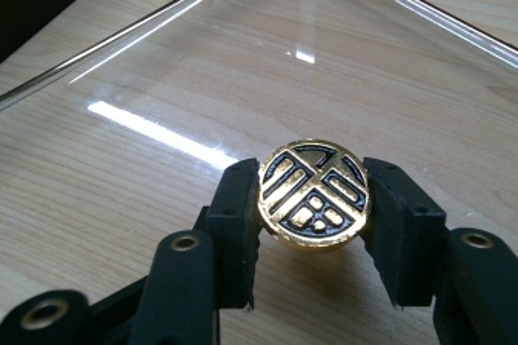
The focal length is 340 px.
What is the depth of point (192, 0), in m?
0.20
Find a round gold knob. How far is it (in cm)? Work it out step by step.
Position in the image: (314, 187)
Opposite edges: (259, 195), (369, 195)
Apparent size = 369 - 259 = 110 px
Physical size ~ 2.8 cm
Depth = focal length * physical size / apparent size = 340 * 2.8 / 110 = 8.7 cm
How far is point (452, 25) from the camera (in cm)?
18.2
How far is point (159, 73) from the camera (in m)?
0.17
